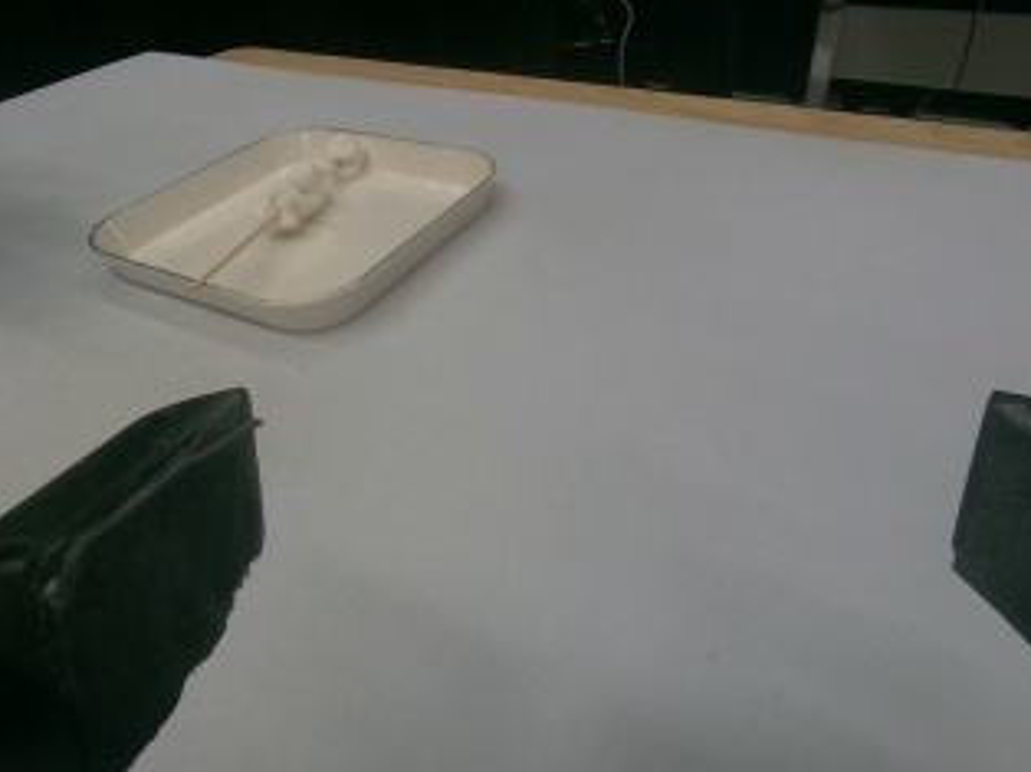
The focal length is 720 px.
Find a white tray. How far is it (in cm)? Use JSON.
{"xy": [307, 277], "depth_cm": 31.0}
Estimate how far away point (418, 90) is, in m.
0.51
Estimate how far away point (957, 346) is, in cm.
24.9
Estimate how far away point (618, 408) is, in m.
0.24
